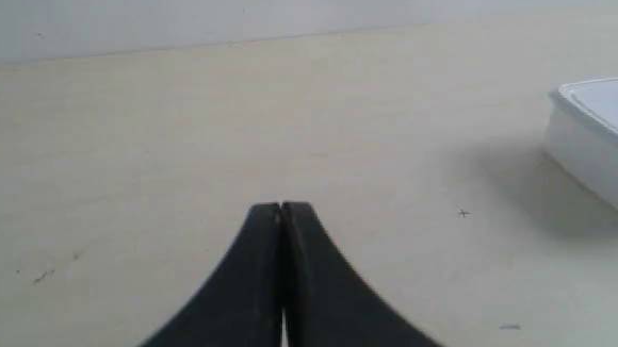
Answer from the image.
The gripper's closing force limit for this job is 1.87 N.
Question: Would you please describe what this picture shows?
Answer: A robot gripper's dark fingers point out over a mostly bare, pale tabletop with a few dark marks, and part of a white object is visible at the right edge.

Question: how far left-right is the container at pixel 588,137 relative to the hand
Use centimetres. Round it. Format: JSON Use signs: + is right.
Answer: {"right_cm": 27}

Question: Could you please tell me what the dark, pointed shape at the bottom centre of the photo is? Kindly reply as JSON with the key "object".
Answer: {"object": "gripper fingers"}

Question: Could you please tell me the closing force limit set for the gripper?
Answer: The gripper's closing force limit is 1.87 N.

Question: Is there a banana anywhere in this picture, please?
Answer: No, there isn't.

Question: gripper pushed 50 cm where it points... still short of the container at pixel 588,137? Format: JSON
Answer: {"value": false}

